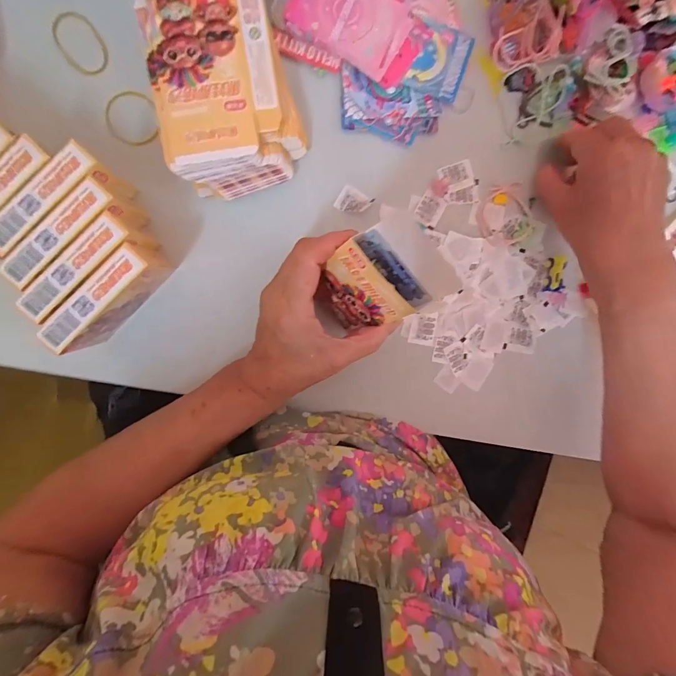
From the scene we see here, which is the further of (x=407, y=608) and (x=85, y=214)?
(x=85, y=214)

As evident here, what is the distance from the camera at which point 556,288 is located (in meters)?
0.330

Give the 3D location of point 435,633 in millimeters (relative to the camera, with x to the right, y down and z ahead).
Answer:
(46, 140, 167)

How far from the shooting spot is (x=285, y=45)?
11.59 inches

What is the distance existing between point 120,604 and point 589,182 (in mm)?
394

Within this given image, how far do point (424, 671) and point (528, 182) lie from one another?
36.2 centimetres

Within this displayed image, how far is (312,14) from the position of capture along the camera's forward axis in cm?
28.8

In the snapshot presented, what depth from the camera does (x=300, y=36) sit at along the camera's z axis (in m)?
0.292

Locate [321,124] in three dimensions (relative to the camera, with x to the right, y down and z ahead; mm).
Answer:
(-14, -186, 306)

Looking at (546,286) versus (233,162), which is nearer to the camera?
(233,162)

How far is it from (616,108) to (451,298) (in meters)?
0.222

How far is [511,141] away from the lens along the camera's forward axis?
0.322 metres

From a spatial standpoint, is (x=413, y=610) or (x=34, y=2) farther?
(x=34, y=2)

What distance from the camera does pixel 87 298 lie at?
238 millimetres

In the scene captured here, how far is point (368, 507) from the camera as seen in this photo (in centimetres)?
24.3

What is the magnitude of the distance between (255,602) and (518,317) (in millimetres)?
307

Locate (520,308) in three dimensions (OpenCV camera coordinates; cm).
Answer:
(17.3, -2.8, 33.4)

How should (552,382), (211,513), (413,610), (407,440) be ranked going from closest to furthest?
(413,610) < (211,513) < (407,440) < (552,382)

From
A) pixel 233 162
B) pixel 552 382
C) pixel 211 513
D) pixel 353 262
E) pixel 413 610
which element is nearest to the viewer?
pixel 413 610

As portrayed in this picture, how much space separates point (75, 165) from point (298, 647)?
0.994 feet

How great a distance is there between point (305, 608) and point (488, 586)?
0.347 ft

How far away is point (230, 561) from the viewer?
0.568ft

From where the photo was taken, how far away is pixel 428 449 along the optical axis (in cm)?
32.5
